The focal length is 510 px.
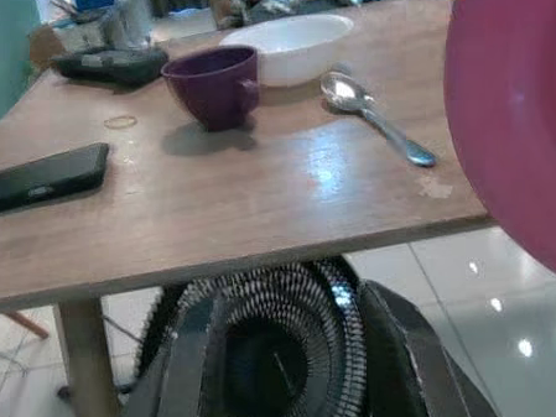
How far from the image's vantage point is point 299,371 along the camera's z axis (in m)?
0.61

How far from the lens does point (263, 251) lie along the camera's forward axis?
0.36m

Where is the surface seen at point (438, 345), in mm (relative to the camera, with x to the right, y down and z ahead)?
(26, 22, 81)

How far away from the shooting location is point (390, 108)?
542 millimetres

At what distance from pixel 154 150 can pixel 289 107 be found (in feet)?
0.53

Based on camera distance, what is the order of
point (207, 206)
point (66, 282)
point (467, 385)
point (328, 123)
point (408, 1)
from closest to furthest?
1. point (467, 385)
2. point (66, 282)
3. point (207, 206)
4. point (328, 123)
5. point (408, 1)

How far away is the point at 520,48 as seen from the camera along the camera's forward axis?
245mm

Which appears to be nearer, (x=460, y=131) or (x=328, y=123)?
(x=460, y=131)

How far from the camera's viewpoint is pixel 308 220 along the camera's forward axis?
38.2 cm

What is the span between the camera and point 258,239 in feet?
1.21

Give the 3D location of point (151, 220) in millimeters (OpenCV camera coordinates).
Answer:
(-105, 10, 416)

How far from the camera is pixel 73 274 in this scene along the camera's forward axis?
0.36 meters

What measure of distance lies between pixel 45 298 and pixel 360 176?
0.26 meters

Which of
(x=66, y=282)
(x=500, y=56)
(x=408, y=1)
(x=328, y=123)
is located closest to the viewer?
(x=500, y=56)

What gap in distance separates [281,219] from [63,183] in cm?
22.5

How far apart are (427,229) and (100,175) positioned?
309mm

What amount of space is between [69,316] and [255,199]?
0.816 ft

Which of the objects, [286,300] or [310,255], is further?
[286,300]

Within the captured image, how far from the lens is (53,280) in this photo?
35.8 centimetres

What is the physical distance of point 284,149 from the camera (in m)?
0.50

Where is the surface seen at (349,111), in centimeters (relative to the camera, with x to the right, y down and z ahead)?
(7.6, -10.2, 55.0)

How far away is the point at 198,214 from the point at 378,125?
0.20 metres

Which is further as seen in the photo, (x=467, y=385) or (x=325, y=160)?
(x=325, y=160)
